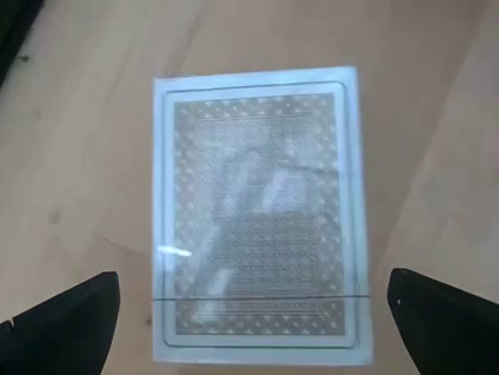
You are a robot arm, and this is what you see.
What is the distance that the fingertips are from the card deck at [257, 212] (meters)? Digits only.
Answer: 0.021
